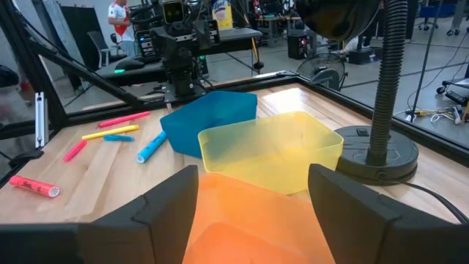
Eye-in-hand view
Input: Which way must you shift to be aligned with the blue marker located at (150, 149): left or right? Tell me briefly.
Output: Left, as far as I can tell.
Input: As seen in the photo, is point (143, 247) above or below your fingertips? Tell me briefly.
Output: In the photo, point (143, 247) is below the fingertips.
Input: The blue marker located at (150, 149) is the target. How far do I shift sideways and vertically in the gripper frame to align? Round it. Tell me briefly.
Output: Go 17 cm left and 14 cm down.
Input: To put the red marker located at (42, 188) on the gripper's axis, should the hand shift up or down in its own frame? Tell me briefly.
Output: Move down.
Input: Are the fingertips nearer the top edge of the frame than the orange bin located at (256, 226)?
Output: Yes.
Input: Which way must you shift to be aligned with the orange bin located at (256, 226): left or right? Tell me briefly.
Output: Right, as far as I can tell.
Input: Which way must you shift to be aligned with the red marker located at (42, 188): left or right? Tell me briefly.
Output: Left, as far as I can tell.
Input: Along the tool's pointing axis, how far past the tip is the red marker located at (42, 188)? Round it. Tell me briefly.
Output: I'd say 24 cm.
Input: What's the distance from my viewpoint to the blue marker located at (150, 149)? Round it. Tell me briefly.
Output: 47 cm from the camera.
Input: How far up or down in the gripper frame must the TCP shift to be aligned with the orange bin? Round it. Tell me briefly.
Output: It's 15 cm down.
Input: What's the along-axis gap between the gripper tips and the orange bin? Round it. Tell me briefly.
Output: 13 cm more.
